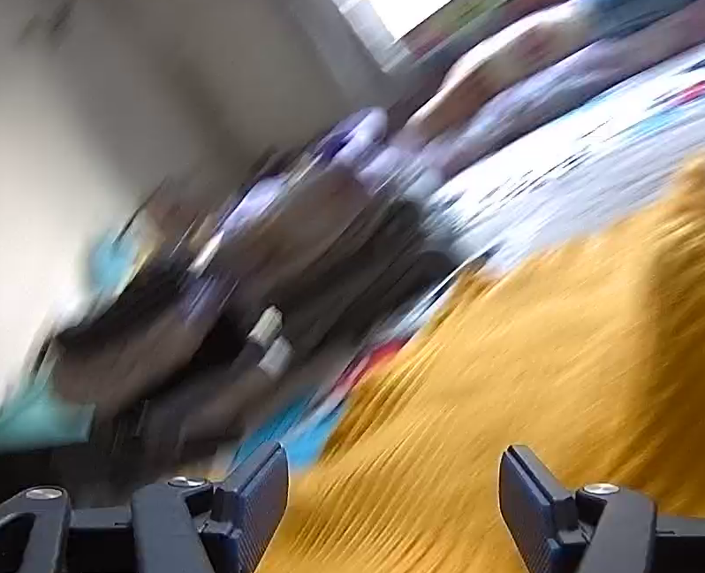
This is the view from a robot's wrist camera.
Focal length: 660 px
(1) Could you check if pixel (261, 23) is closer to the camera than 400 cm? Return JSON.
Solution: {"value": true}
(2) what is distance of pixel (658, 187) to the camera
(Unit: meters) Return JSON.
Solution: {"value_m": 0.471}
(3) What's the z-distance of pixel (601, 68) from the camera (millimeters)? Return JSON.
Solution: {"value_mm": 1234}
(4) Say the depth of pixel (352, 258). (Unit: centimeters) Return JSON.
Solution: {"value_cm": 74.5}
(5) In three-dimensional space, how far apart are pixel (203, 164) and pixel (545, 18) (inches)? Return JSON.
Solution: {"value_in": 60.8}
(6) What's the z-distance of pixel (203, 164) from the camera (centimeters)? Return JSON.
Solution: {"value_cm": 254.0}
